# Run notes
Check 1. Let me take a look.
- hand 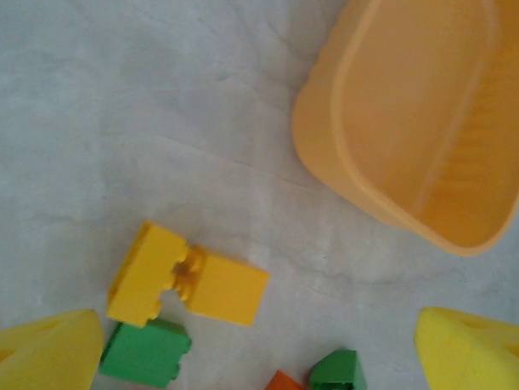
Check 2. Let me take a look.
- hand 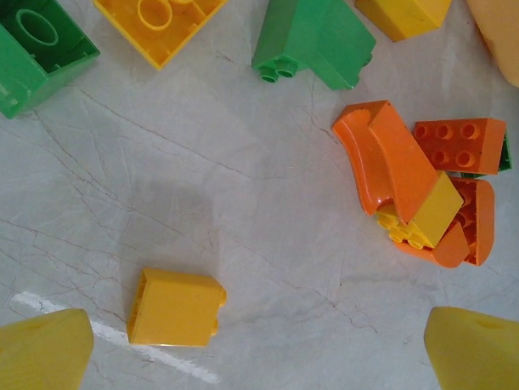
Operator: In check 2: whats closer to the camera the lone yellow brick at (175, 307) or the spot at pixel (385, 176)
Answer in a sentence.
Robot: The lone yellow brick at (175, 307) is closest.
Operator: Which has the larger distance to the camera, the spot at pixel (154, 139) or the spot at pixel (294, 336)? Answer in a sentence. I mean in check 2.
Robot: The spot at pixel (294, 336) is the more distant one.
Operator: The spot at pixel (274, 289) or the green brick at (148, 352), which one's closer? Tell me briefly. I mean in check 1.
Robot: The green brick at (148, 352), it seems.
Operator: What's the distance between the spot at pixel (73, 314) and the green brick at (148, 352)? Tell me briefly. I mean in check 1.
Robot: 11.1 cm
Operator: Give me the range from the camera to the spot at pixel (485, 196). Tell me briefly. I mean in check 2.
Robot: About 22.7 cm.
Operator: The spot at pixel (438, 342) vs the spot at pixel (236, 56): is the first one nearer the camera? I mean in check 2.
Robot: yes
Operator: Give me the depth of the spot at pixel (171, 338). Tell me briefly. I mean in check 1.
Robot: Approximately 18.3 cm.
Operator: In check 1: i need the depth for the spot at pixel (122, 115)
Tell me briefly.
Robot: Approximately 18.2 cm.
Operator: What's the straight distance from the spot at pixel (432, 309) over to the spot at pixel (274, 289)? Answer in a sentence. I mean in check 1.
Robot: My estimate is 14.7 cm.
